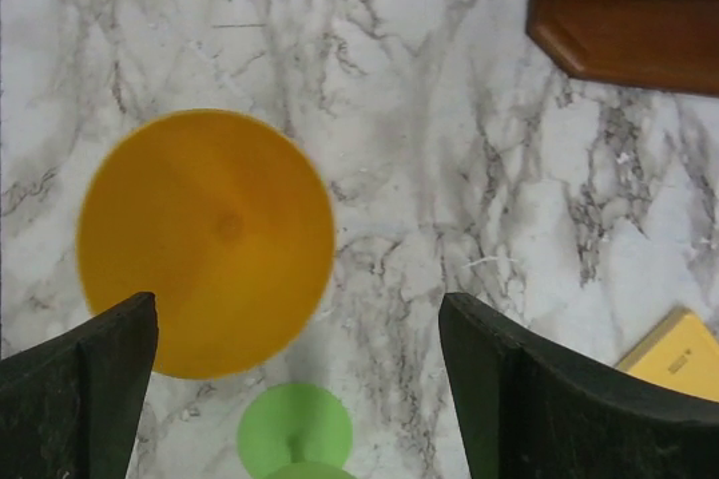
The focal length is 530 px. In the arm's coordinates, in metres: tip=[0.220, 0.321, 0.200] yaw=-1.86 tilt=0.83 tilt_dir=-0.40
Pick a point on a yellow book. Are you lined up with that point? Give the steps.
Yellow book: pixel (682, 357)
Going straight down, the gripper lands at: (288, 281)
Error right in the image ≈ 0.278 m
Error up in the image ≈ -0.077 m
Image right, in the arm's axes = (cos(yaw), sin(yaw)) = (cos(-1.86), sin(-1.86)) = (-0.285, -0.958)
Image up, in the arm's axes = (-sin(yaw), cos(yaw)) = (0.958, -0.285)
Move = error right × image right + error up × image up = 0.278 × (-0.285, -0.958) + (-0.077) × (0.958, -0.285) = (-0.153, -0.244) m
Target = tip + move = (0.220, 0.321) + (-0.153, -0.244) = (0.067, 0.077) m
Length of the move = √((-0.153)² + (-0.244)²) = 0.288 m
Lined up (within 0.02 m)? 0.288 ≥ 0.02, so no
